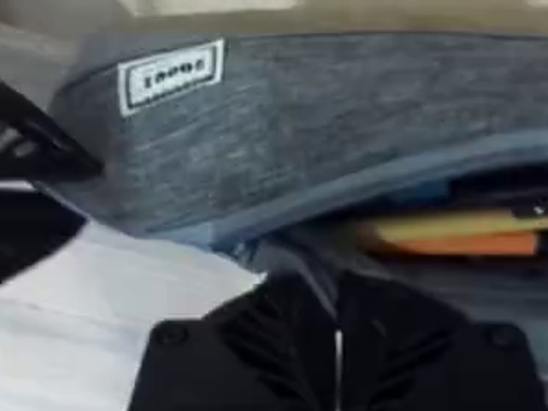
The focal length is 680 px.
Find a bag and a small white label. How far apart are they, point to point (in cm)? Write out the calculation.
Bag: at (266, 135), depth ≈ 20.9 cm
Small white label: at (155, 78), depth ≈ 22.5 cm
Gap in the image plane ≈ 4.4 cm
Depth gap = 22.5 - 20.9 = 1.6 cm
Total distance = sqrt(gap in the image plane^2 + depth gap^2) = sqrt(4.4^2 + 1.6^2) = 4.7 cm
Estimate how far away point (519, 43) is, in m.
0.224
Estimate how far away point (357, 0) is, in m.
0.251
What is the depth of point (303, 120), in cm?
20.9
